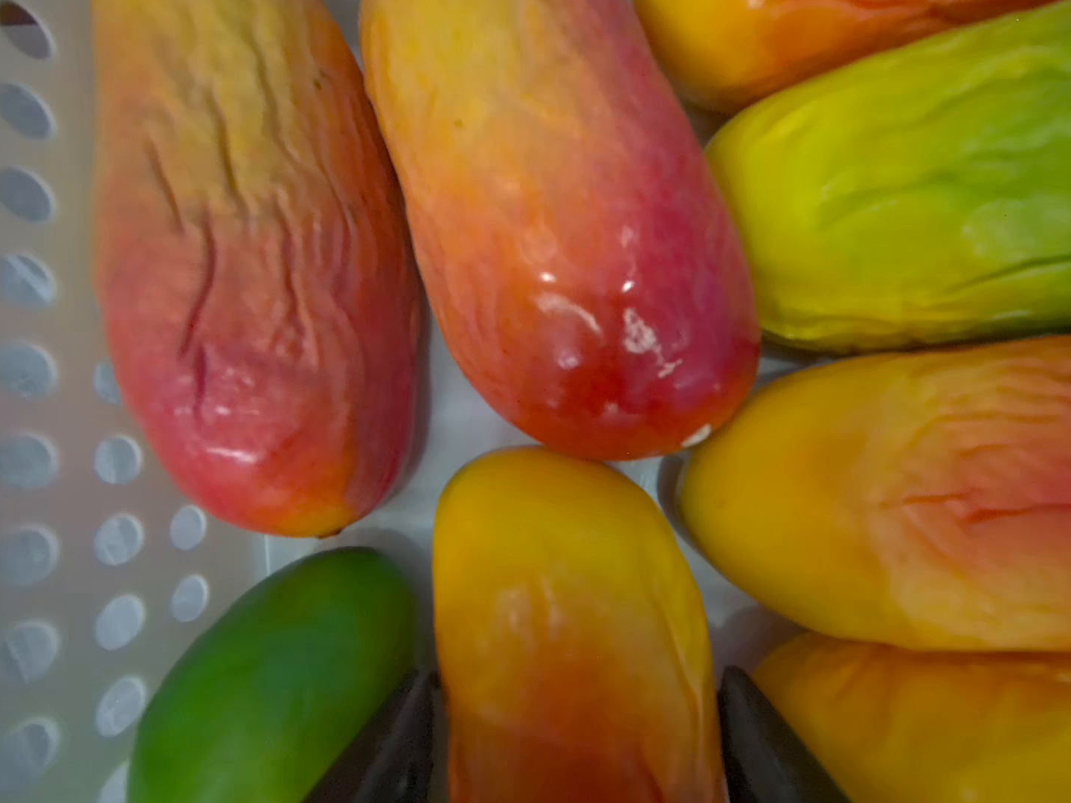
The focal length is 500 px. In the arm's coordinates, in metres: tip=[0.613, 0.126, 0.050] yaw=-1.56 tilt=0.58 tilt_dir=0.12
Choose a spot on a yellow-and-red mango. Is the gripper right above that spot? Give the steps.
Yellow-and-red mango: at (565, 594)
Spot straight below the gripper: (580, 696)
Gap right in the picture ~ -0.001 m
Gap up in the picture ~ 0.022 m
Picture right, in the arm's axes = (cos(yaw), sin(yaw)) = (cos(-1.56), sin(-1.56)) = (0.011, -1.000)
Picture up, in the arm's axes = (-sin(yaw), cos(yaw)) = (1.000, 0.011)
Move = gap right * picture right + gap up * picture up = -0.001 * (0.011, -1.000) + 0.022 * (1.000, 0.011) = (0.022, 0.001) m
New position = tip + move = (0.613, 0.126) + (0.022, 0.001) = (0.635, 0.127) m
Length of the move = sqrt(0.022**2 + 0.001**2) = 0.022 m
Lined up (within 0.02 m)? 0.022 >= 0.02, so no
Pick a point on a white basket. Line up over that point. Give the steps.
White basket: at (22, 470)
Spot straight below the gripper: (580, 696)
Gap right in the picture ~ -0.093 m
Gap up in the picture ~ 0.039 m
Picture right, in the arm's axes = (cos(yaw), sin(yaw)) = (cos(-1.56), sin(-1.56)) = (0.011, -1.000)
Picture up, in the arm's axes = (-sin(yaw), cos(yaw)) = (1.000, 0.011)
Move = gap right * picture right + gap up * picture up = -0.093 * (0.011, -1.000) + 0.039 * (1.000, 0.011) = (0.038, 0.093) m
New position = tip + move = (0.613, 0.126) + (0.038, 0.093) = (0.651, 0.219) m
Length of the move = sqrt(0.038**2 + 0.093**2) = 0.100 m
Lined up before the move (within 0.02 m)? 0.100 >= 0.02, so no
